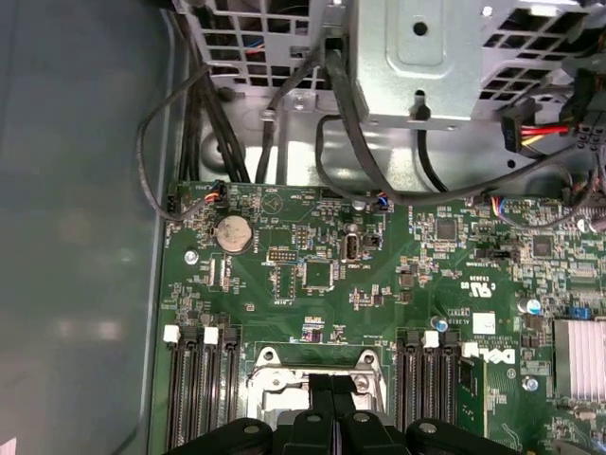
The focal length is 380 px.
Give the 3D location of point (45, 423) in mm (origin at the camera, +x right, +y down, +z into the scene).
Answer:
(-83, 61, 119)

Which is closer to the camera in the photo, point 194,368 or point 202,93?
point 194,368

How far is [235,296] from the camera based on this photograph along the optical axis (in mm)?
211

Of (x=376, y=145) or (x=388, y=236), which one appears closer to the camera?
(x=388, y=236)

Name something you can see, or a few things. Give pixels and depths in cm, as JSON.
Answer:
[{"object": "socket", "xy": [284, 374], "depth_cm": 20.1}, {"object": "metal drive cage", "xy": [426, 56], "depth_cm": 14.2}]

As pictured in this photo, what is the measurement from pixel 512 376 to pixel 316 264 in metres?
0.13

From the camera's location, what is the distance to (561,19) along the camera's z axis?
6.31 inches

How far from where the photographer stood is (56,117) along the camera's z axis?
121mm

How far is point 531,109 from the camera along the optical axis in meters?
0.18

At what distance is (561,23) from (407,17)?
0.08 metres

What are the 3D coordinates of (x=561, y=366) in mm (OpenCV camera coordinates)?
(144, 75, 206)

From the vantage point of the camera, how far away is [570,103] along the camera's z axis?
17.4cm

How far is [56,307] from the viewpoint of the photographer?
12.4 cm

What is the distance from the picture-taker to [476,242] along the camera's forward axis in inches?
8.61

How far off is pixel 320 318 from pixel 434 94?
12.9 cm

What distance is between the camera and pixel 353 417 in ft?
0.35

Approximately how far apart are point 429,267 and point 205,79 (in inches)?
6.75

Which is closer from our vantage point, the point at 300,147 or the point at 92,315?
the point at 92,315
